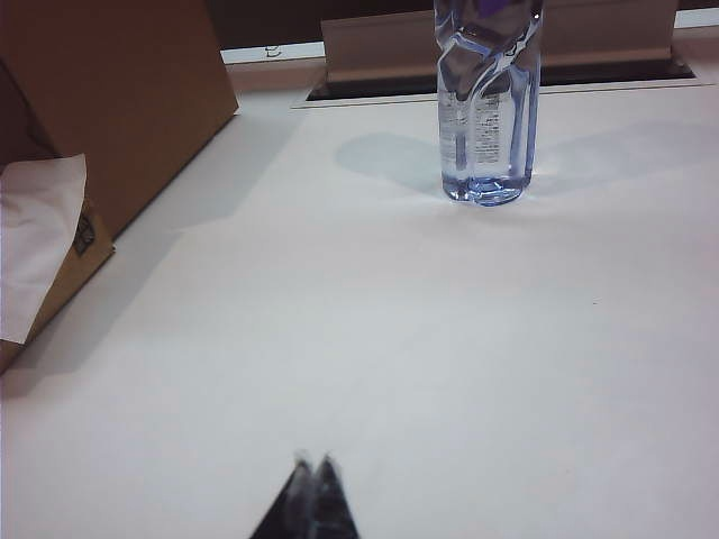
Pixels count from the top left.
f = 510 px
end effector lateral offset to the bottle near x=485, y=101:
7.5 cm right
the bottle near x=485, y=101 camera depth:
30.6 cm
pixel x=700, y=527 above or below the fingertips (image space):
below
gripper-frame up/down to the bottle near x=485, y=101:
0.6 cm up
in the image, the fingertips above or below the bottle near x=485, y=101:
below
